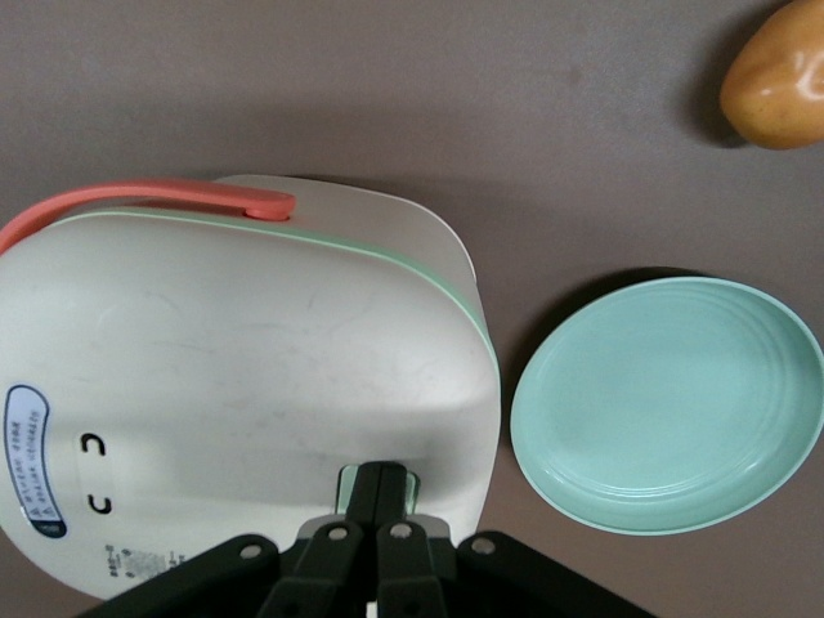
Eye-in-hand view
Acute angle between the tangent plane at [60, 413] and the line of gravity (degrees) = 88
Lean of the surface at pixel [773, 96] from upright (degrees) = 60
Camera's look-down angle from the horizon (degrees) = 68
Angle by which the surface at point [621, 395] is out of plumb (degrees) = 89
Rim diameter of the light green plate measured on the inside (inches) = 7.3
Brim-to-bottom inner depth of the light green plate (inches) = 0.7
